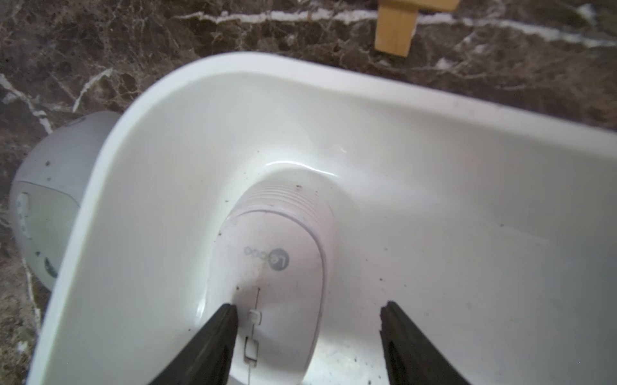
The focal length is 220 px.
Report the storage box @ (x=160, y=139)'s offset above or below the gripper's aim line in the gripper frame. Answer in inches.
2.7 in up.

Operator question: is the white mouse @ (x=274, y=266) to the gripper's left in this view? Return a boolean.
True

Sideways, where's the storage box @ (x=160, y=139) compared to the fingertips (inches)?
2.1 in left.

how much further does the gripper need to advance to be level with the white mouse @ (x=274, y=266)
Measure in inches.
0.3 in.

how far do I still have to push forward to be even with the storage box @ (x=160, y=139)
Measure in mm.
17 mm.

